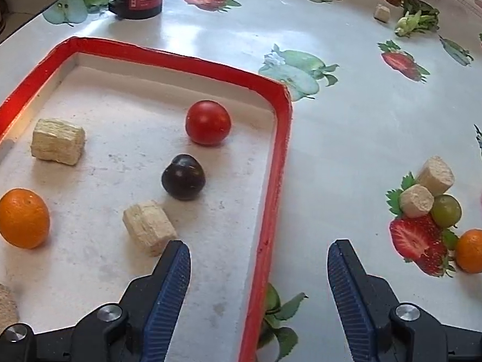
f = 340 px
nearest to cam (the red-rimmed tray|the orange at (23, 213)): orange
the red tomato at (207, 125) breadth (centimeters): 3
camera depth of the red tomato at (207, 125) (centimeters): 23
